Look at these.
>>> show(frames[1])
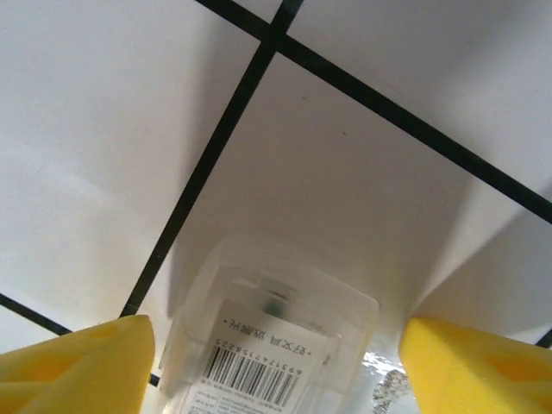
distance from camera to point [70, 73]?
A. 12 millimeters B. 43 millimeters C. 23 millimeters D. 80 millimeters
D
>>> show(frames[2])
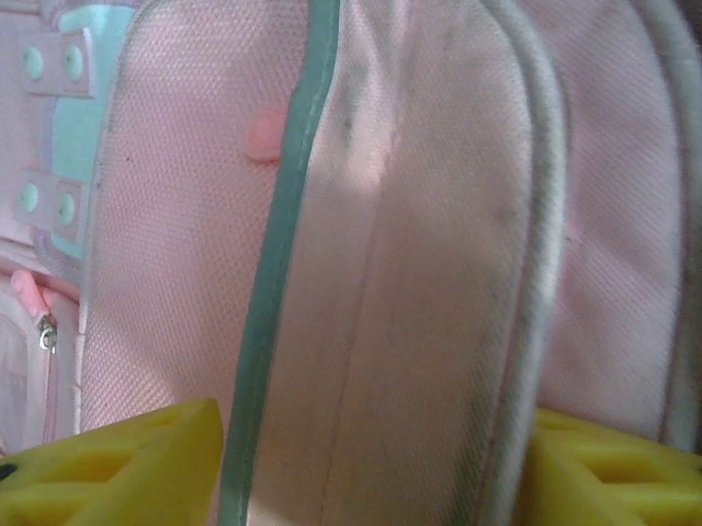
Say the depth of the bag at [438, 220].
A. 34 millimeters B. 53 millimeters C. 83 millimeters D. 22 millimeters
C
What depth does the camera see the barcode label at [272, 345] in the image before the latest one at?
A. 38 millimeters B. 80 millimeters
B
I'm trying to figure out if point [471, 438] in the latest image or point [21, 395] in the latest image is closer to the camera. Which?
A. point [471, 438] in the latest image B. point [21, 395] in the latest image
A
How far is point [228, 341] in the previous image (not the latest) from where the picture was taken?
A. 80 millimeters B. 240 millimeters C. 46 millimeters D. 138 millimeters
A
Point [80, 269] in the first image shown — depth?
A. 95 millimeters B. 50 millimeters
A
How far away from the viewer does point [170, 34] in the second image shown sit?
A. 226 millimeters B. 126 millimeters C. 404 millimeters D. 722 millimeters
B
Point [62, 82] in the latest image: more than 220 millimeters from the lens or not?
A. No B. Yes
A
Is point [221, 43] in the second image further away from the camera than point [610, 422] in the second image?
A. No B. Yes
B
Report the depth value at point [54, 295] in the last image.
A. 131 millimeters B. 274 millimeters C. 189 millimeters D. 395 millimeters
C
